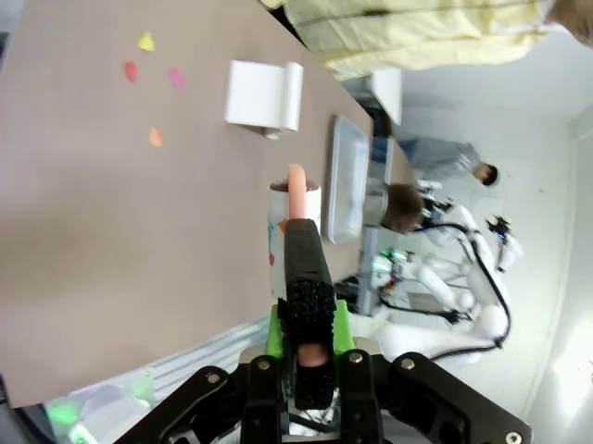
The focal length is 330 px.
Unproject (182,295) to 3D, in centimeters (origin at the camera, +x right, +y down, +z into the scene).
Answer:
(-17.6, 8.3, 46.3)

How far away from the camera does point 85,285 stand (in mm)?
315

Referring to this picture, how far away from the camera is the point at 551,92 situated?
7.538ft

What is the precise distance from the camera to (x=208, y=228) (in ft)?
1.630

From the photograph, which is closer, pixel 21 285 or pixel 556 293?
pixel 21 285

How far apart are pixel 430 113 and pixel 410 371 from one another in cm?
418.6

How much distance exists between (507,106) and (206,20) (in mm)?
3747

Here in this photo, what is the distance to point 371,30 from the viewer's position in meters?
0.677

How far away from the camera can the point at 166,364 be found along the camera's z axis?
2.025 ft

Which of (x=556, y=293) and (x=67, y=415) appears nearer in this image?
(x=67, y=415)

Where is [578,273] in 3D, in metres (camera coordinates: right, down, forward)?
(2.817, 0.352, 2.593)

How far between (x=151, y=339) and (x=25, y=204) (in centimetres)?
25.1

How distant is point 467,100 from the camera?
10.774 ft

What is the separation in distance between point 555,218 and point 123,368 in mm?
4021

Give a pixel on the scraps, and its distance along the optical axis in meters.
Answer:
[147, 42], 0.329 meters

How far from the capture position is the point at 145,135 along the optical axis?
362 millimetres

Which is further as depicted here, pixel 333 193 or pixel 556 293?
pixel 556 293

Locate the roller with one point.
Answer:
(294, 198)

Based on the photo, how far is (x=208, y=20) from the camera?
1.334 ft
